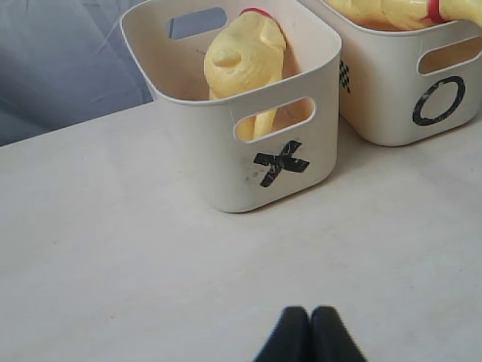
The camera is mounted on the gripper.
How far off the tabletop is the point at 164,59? 77 mm.
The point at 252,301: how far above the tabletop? 0 mm.
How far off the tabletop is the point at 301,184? 16 mm.
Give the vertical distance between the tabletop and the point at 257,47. 113 mm.
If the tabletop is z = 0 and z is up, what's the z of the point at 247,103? 135 mm.
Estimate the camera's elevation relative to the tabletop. 355 mm.
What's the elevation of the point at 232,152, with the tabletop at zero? 88 mm.
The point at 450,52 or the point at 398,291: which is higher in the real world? The point at 450,52.
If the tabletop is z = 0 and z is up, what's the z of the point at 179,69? 57 mm.
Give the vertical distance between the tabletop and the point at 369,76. 101 mm.
